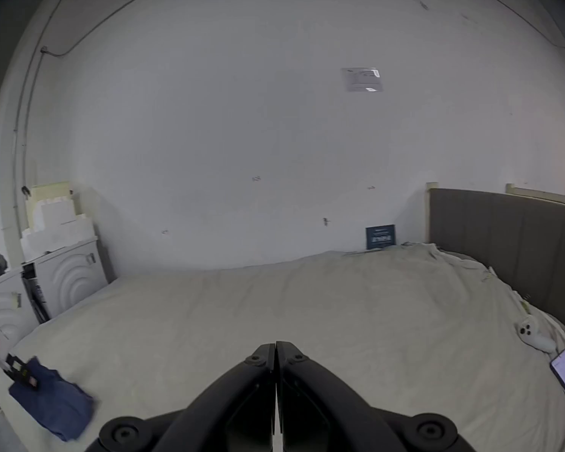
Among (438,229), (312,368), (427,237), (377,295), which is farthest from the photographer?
(427,237)

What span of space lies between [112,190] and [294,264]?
1.371m

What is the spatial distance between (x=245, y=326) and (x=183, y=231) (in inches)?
34.19

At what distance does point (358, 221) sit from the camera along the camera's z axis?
1.137 metres

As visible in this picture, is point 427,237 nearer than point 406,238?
Yes

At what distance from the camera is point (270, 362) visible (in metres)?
0.081

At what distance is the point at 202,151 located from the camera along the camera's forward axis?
1141 mm

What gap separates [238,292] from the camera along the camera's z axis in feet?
2.667

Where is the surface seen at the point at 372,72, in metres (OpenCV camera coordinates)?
(0.511, -0.903, 0.985)

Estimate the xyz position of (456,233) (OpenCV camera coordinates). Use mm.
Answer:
(755, 10, 739)

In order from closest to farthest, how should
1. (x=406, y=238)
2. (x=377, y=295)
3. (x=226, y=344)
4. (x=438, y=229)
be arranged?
(x=226, y=344) → (x=377, y=295) → (x=438, y=229) → (x=406, y=238)

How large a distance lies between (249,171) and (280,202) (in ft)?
0.780

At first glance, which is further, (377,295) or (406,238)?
(406,238)

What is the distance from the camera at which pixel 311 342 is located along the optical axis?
18.35 inches

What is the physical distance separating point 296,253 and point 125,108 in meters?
1.544

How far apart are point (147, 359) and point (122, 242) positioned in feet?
3.945

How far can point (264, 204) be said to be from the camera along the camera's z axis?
1.165 meters

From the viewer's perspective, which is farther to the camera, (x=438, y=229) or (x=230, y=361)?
(x=438, y=229)

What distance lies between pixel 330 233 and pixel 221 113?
911mm

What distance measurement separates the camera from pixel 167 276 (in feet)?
3.708

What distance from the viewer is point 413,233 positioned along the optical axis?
1115 mm

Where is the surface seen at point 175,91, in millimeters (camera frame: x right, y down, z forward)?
(-655, -857, 1080)

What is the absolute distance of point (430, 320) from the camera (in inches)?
16.97
